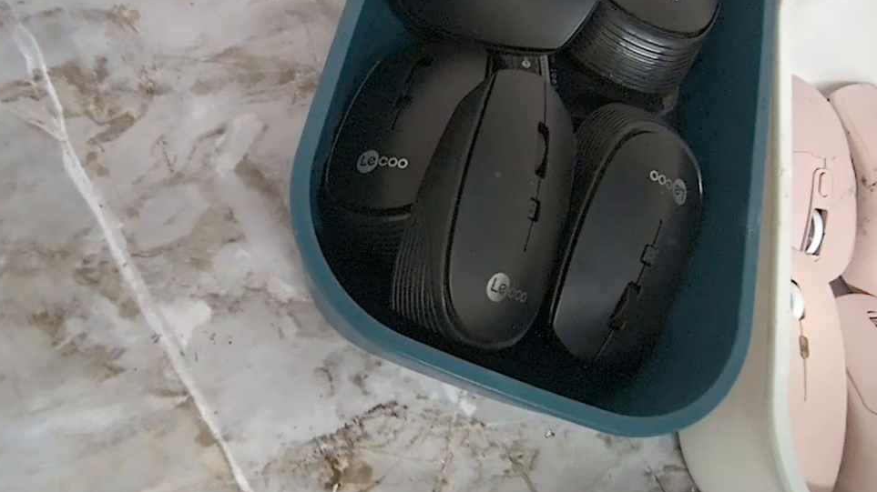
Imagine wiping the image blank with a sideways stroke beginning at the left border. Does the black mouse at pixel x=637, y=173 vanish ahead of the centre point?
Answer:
No.
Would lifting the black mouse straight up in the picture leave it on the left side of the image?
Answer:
No.
